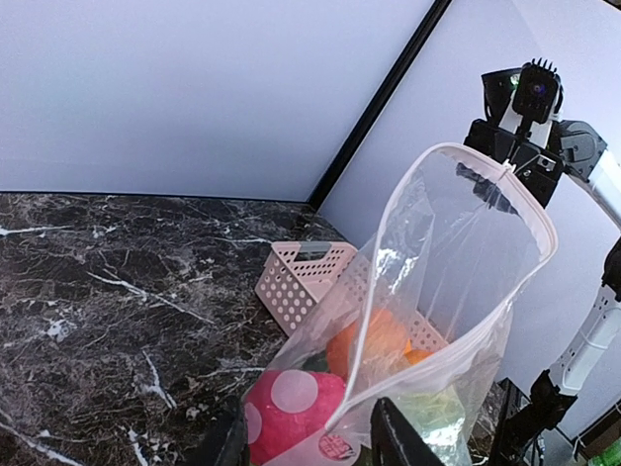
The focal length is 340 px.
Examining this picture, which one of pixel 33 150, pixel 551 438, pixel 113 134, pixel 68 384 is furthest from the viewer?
pixel 551 438

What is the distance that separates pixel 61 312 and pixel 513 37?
3.418 feet

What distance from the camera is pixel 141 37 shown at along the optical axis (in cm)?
38.7

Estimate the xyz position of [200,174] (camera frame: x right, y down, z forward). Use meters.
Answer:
(-0.219, -0.116, 0.645)

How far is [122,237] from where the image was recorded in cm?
42.5

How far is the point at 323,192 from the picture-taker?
0.98m

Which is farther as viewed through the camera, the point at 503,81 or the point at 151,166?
the point at 151,166

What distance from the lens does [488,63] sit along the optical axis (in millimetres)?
708

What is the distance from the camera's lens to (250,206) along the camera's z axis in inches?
28.81

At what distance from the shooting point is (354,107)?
2.789 feet

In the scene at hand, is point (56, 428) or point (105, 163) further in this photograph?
point (105, 163)

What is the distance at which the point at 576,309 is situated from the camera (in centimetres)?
60.9

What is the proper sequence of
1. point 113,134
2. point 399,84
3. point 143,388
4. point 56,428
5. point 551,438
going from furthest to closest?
point 399,84 > point 551,438 > point 113,134 > point 143,388 > point 56,428

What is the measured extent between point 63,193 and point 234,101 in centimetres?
34.5

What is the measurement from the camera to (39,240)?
327 mm

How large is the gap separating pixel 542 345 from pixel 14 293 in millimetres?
977

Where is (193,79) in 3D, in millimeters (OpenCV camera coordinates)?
(-192, -253, 498)

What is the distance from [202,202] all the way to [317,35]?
1.337ft

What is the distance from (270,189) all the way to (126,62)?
1.617ft

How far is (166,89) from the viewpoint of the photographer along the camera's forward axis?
47.5cm

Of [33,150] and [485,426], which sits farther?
[485,426]

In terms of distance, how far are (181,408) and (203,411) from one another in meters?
0.02

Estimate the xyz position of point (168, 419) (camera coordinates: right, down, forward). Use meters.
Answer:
(-0.131, 0.173, 0.264)
